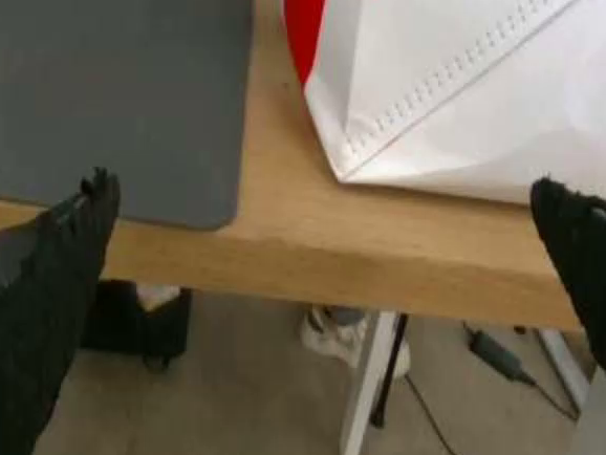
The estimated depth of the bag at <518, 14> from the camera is 8.3 in.
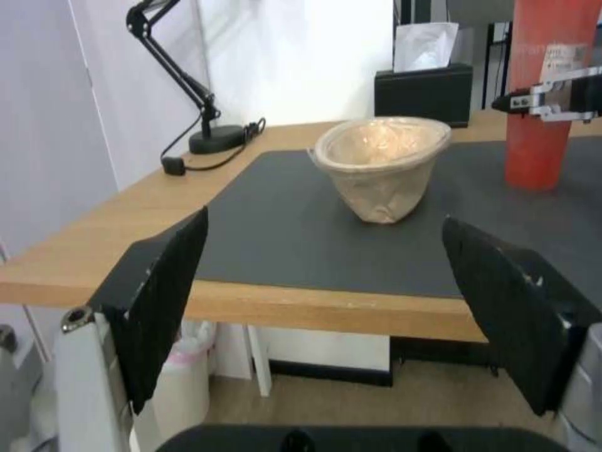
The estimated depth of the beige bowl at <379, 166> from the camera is 11.3 in.
